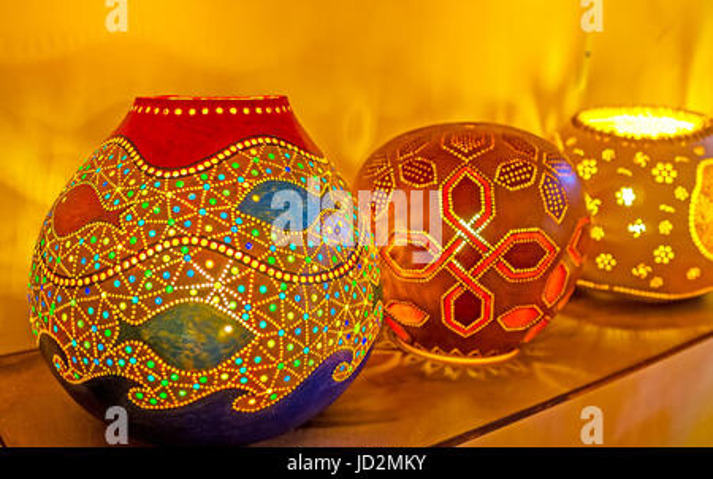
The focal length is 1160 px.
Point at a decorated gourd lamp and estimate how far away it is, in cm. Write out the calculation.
Pixel: (203, 275)
Edge pixels: (162, 97), (241, 443)
Apparent size = sqrt((241 - 162)**2 + (443 - 97)**2) = 355 px
Real size ~ 20.5 cm
Distance = focal length * real size / apparent size = 1160 * 20.5 / 355 = 67.0 cm
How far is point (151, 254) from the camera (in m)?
0.653
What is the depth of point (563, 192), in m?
0.829
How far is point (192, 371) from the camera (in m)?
0.658
